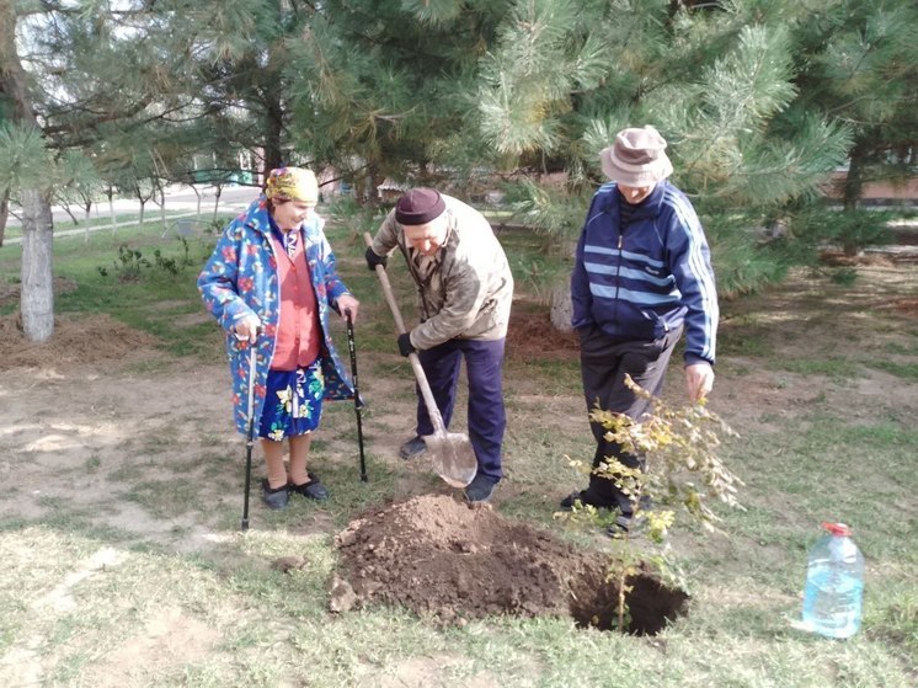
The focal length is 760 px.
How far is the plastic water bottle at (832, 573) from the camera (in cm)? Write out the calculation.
Endpoints: (839, 522), (829, 637)
True span: about 38.2 cm
Apparent span = sqrt((839 - 829)^2 + (637 - 522)^2) = 115 px
Distance from the camera = focal length * true span / apparent span = 760 * 38.2 / 115 = 252.5 cm
